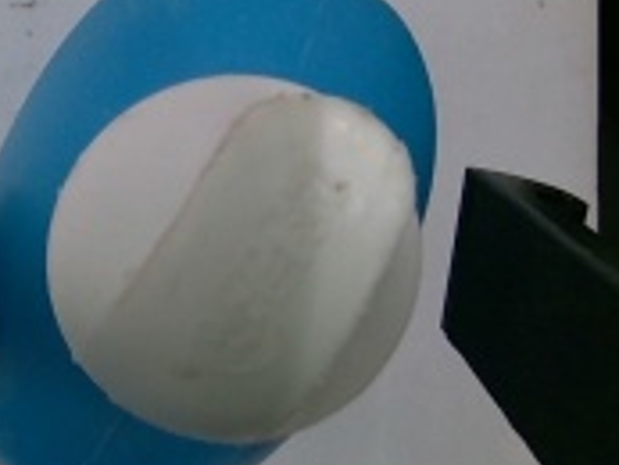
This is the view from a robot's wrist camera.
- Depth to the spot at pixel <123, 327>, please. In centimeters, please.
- About 6.0 cm
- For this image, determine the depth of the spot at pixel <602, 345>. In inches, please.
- About 3.4 in
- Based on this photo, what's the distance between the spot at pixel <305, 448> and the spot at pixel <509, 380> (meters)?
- About 0.183 m
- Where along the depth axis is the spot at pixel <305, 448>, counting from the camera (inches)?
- About 10.8 in
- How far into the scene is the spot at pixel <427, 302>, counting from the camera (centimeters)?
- About 27.6 cm
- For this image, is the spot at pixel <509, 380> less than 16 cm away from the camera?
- Yes
